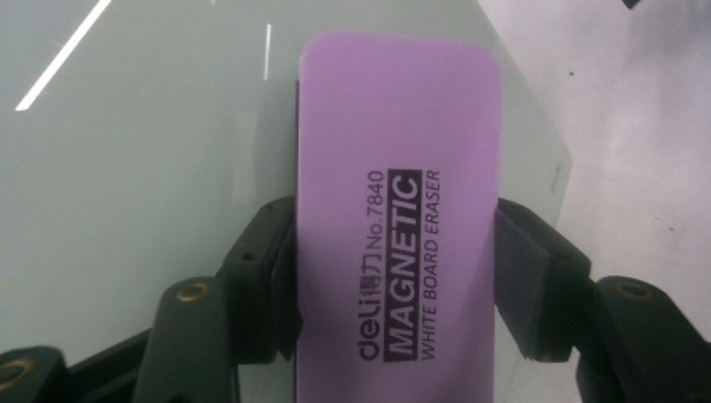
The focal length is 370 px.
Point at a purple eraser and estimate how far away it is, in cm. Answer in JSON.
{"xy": [401, 96], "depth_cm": 8.2}
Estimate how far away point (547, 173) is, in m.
0.20
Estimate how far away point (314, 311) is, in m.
0.08
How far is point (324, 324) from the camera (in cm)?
7.9
